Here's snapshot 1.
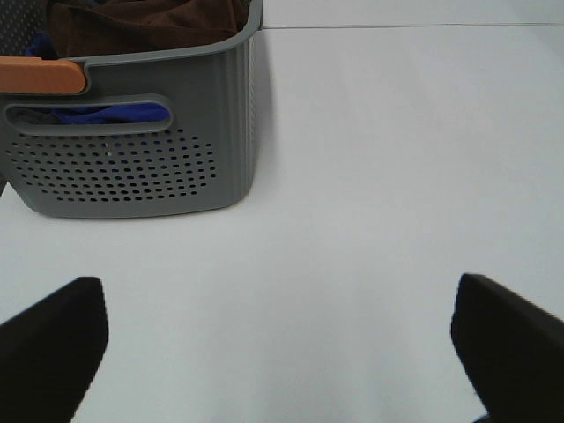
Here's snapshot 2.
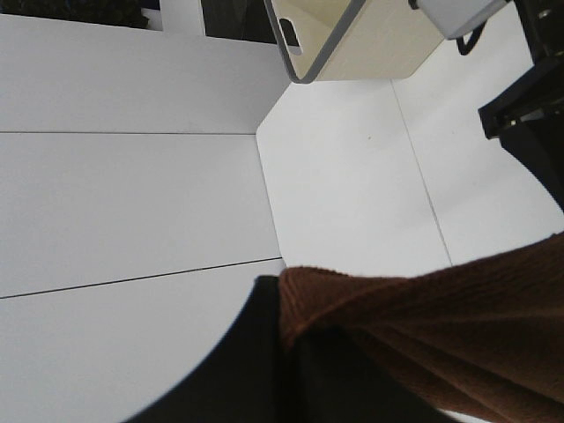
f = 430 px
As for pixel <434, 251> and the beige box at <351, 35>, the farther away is pixel <434, 251>.
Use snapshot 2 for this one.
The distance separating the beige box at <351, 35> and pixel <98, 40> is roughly 35.3 inches.
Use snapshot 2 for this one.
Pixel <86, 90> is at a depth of 44.6 inches.
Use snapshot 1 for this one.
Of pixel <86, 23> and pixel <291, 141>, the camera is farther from pixel <291, 141>.
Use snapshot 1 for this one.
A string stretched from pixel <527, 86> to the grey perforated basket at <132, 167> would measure 20.3 inches.
